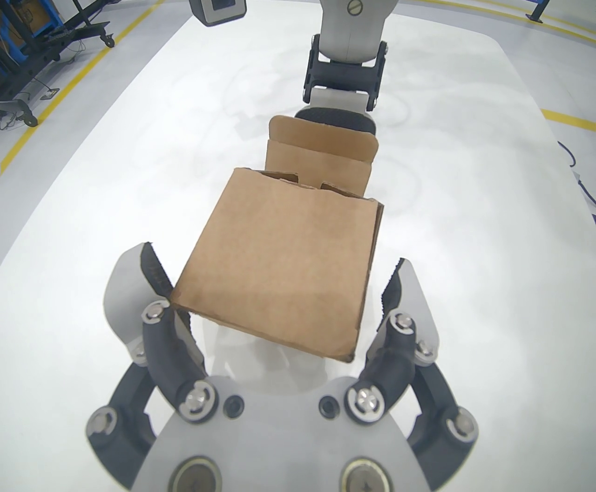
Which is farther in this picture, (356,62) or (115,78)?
(115,78)

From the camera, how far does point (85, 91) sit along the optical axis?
1397 millimetres

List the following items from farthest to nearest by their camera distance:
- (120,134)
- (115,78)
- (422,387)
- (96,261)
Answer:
1. (115,78)
2. (120,134)
3. (96,261)
4. (422,387)

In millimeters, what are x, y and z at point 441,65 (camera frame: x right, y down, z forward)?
(242, -283, 318)

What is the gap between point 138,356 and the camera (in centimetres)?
7.7

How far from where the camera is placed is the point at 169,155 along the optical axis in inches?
9.30

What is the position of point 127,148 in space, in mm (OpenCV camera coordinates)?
(-177, -114, 242)

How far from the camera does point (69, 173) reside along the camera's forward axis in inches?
8.98

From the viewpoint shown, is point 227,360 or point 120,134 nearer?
point 227,360

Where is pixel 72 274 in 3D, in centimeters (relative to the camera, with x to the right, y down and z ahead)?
(-18.0, 2.1, 18.0)

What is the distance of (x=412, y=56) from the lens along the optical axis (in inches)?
12.83

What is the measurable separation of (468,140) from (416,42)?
9.51 inches

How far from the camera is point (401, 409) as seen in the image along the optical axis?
140 mm

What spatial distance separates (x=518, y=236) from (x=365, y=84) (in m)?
0.201

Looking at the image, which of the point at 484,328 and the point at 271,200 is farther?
the point at 484,328

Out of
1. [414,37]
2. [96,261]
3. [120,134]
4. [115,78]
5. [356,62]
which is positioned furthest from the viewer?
[115,78]

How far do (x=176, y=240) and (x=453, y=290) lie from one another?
0.772 ft

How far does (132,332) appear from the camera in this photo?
7.9 centimetres

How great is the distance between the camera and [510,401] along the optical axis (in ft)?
0.458

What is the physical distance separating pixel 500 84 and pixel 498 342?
0.395 metres

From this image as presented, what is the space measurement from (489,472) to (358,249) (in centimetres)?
17.3

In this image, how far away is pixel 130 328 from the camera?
7.9cm

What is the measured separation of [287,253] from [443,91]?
36.2cm
